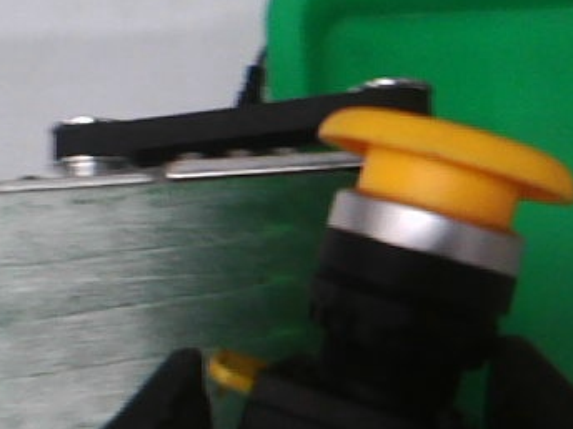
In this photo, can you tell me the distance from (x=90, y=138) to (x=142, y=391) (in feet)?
0.493

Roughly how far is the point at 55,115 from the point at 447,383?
0.240 m

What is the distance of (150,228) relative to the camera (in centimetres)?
23.2

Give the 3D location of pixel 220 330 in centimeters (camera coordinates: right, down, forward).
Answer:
(-1.8, 3.2, 23.0)

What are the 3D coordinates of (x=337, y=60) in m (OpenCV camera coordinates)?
(0.020, -0.060, 0.319)

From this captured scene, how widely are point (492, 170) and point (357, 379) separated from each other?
0.031m

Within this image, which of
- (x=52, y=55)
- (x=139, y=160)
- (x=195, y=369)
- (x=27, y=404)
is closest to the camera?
(x=195, y=369)

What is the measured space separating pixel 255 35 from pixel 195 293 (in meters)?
0.130

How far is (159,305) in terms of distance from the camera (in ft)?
0.752

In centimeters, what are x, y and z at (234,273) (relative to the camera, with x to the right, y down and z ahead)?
(-1.5, 1.7, 23.3)

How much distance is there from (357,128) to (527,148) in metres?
0.022

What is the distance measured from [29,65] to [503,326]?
0.203 m

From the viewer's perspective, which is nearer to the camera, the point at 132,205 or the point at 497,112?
the point at 132,205

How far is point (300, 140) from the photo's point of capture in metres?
0.247

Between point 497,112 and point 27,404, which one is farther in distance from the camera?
point 497,112

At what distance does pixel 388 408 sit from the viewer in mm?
100

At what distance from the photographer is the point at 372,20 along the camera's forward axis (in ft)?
1.052

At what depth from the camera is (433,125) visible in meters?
0.104

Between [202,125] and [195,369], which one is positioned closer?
[195,369]

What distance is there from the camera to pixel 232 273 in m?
0.233

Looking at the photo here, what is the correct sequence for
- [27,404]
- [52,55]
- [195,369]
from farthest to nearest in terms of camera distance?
[52,55]
[27,404]
[195,369]

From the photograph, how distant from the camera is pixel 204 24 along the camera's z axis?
32.1 centimetres

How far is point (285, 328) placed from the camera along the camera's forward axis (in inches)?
9.09
